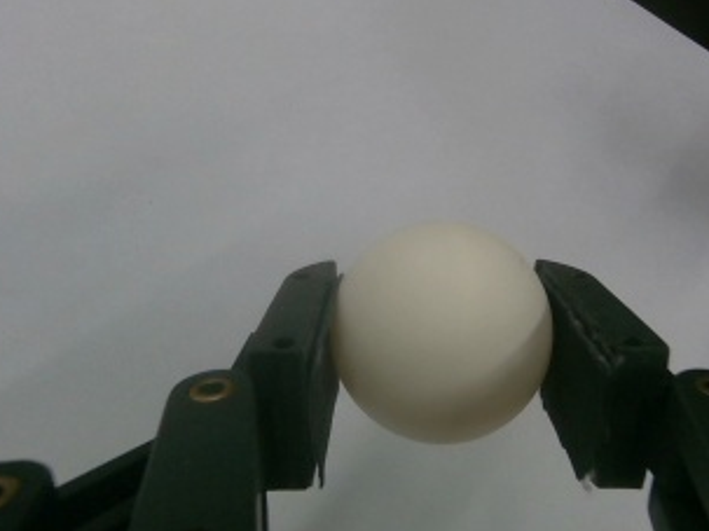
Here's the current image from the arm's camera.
**Question:** Next, the distance between the ball at (441, 330) and point (630, 218). Use centimetres. Reply in plain English.
**Answer:** From the ball at (441, 330) to point (630, 218) it is 24.1 centimetres.

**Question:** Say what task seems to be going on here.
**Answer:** Gripping or picking up a ball

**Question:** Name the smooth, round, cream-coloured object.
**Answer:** A plain ball

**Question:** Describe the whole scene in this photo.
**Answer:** A dark two-fingered gripper holds a smooth, off-white ball between its jaws. Behind it is a plain, pale grey-white surface with soft shadows, and a dark area shows in the top right corner.

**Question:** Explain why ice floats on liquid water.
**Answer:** Ice is less dense than liquid water because its molecules spread out into an open crystal structure when it freezes.

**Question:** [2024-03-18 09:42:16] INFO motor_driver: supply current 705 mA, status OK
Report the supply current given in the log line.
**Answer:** 705 mA

**Question:** is the white desk at (127, 167) further away than 10 centimetres from cam
**Answer:** Yes.

